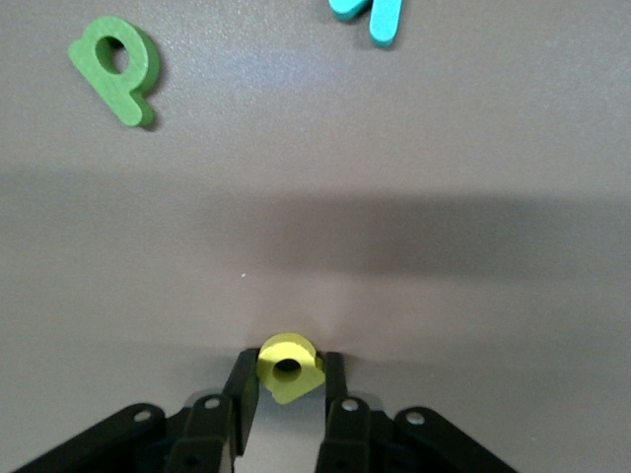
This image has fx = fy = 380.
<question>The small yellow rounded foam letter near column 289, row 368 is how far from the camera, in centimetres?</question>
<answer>15.9 centimetres</answer>
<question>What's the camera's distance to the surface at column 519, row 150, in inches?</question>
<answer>5.2 inches</answer>
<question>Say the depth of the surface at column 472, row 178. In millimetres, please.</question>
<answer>135 millimetres</answer>
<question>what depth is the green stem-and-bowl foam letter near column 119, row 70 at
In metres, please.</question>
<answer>0.134 metres</answer>
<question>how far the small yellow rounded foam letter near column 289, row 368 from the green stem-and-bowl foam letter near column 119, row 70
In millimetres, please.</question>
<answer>130 millimetres</answer>
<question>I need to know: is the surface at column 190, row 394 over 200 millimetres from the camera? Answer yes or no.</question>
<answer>No</answer>
